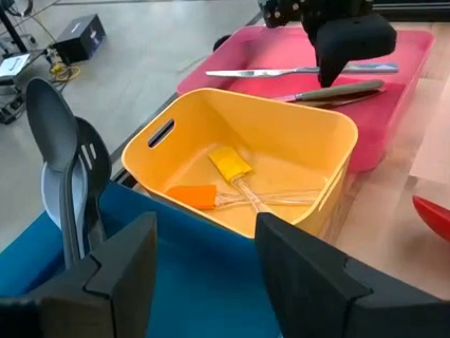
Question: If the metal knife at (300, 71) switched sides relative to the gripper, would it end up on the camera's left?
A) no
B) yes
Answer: B)

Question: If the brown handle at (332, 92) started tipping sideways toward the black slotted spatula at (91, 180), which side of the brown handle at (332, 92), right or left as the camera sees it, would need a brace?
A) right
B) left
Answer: B)

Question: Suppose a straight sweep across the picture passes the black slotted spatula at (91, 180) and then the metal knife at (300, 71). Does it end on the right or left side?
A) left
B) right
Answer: B)

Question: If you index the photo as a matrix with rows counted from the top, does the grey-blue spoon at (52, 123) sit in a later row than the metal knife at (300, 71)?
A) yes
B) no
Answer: A)

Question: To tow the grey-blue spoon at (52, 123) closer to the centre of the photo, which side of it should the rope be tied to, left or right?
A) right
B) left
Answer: A)

